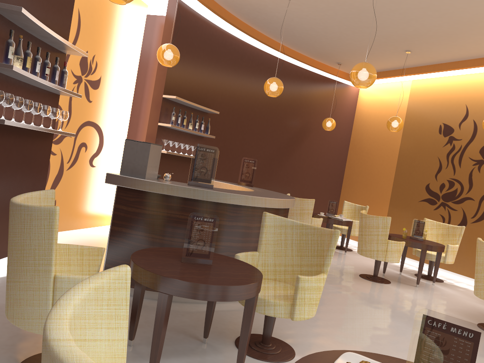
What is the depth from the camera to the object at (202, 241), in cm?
278.2
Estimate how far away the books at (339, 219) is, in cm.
822.2
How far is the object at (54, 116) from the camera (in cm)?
426.9
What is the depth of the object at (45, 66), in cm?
399.9
